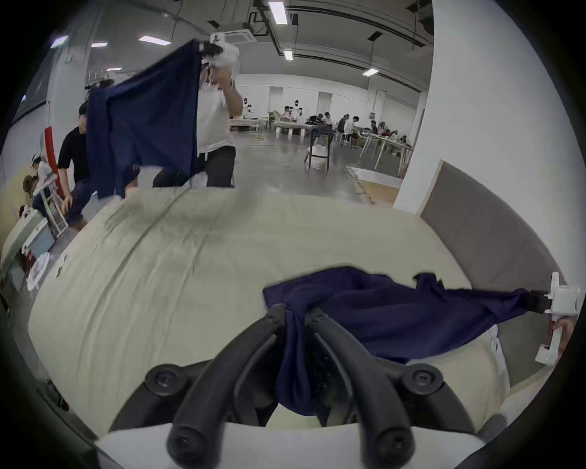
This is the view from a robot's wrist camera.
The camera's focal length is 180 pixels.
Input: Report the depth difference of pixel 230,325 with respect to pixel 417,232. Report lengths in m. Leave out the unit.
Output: -0.402
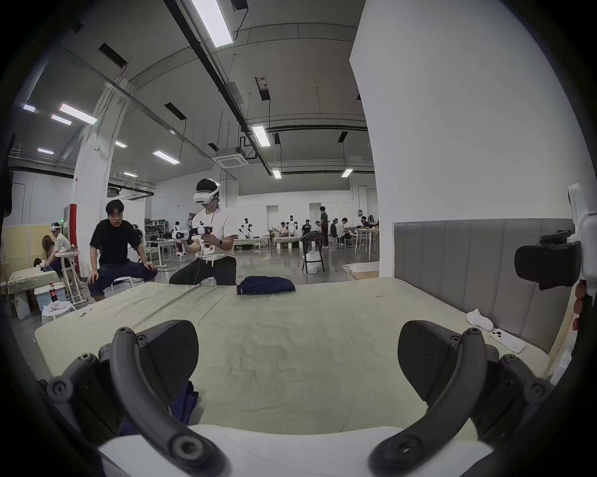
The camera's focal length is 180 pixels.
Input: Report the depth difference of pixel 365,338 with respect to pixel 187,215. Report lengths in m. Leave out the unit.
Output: -8.036
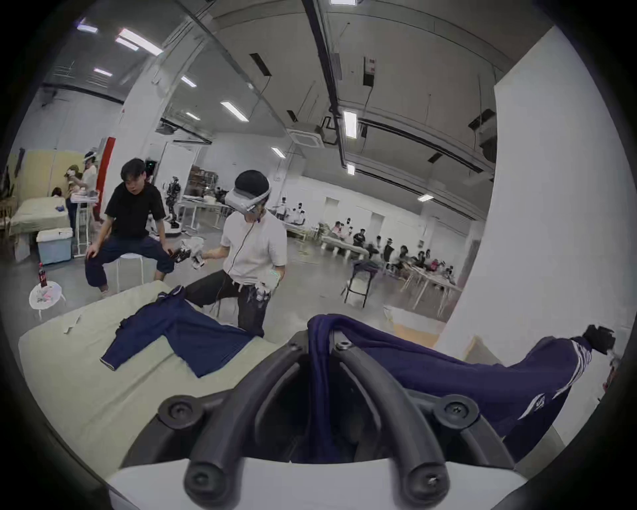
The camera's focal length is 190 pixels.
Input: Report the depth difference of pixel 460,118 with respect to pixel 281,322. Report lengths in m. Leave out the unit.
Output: 1.306
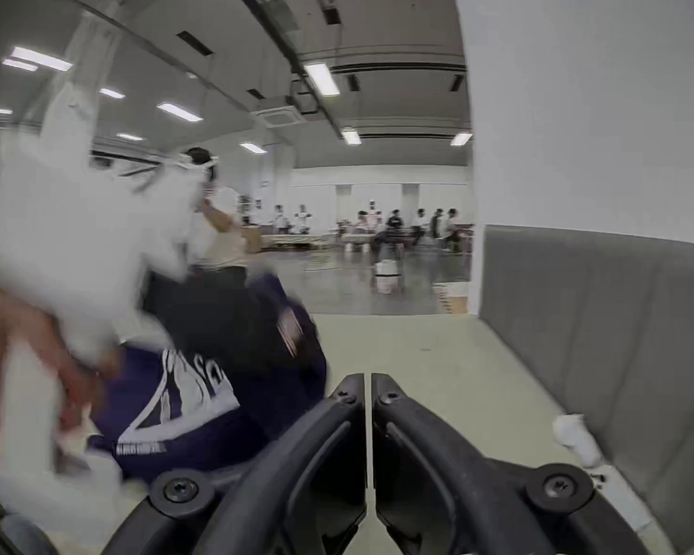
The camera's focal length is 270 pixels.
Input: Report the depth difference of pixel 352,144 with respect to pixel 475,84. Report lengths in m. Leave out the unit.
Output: 6.770
